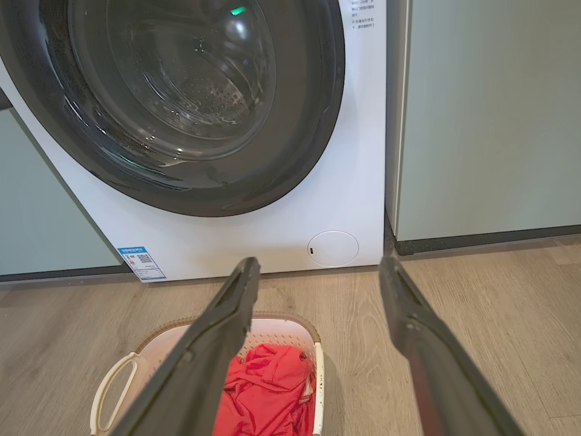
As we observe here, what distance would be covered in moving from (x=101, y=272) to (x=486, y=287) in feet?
3.017

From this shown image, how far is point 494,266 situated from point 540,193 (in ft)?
0.623

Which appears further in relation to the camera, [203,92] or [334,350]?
[334,350]

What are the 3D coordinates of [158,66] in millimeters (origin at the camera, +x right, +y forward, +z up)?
(-206, 478, 237)

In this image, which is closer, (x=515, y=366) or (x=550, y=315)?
(x=515, y=366)

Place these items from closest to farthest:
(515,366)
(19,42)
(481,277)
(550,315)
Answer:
(19,42), (515,366), (550,315), (481,277)

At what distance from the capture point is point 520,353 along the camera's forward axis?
494 millimetres

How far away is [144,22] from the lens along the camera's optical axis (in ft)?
1.445

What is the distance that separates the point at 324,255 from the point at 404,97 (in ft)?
1.191

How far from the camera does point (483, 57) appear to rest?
0.424 m

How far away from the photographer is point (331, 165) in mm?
529

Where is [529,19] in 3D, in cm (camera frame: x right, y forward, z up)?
(34.6, 39.1, 28.8)

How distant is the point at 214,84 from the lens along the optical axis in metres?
0.487

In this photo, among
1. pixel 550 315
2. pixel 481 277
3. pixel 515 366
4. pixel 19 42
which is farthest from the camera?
pixel 481 277

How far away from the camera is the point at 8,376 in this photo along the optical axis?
2.208ft

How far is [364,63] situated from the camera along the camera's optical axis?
427 mm

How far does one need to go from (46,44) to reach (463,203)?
0.748m

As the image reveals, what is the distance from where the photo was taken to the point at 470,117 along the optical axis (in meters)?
0.479

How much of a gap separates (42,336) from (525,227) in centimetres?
115.2

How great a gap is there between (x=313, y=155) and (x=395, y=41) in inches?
8.15

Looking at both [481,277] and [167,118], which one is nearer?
[167,118]

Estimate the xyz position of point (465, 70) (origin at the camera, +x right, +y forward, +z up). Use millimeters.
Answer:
(270, 436, 229)

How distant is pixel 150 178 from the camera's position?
1.807 feet
